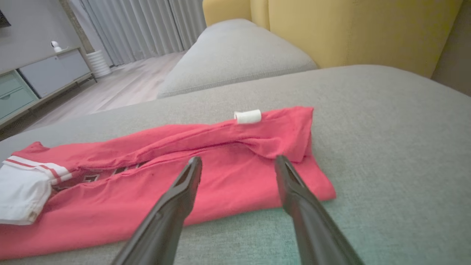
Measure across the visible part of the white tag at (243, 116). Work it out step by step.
Real span ~ 2.7 cm
Edges: (234, 118), (261, 115)
Span in pixels = sqrt((261 - 234)**2 + (118 - 115)**2) = 27 px
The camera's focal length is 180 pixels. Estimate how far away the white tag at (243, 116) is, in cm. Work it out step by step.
Distance from the camera = focal length * real span / span in pixels = 180 * 2.7 / 27 = 18.0 cm
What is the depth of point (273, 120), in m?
0.18
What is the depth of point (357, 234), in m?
0.13
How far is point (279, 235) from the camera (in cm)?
13.7
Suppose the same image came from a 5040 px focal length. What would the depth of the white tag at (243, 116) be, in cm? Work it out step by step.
Distance from the camera = focal length * real span / span in pixels = 5040 * 2.7 / 27 = 504.0 cm
